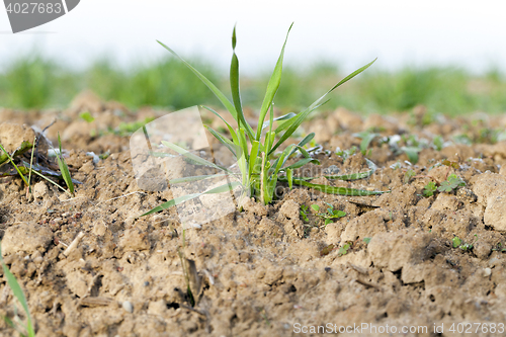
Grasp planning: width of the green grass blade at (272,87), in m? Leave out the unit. 0.007
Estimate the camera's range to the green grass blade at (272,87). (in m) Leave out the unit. 0.423
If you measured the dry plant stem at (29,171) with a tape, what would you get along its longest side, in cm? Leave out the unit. 4.9
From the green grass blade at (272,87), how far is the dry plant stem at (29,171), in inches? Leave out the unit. 8.0
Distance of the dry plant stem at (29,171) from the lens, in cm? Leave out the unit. 46.1
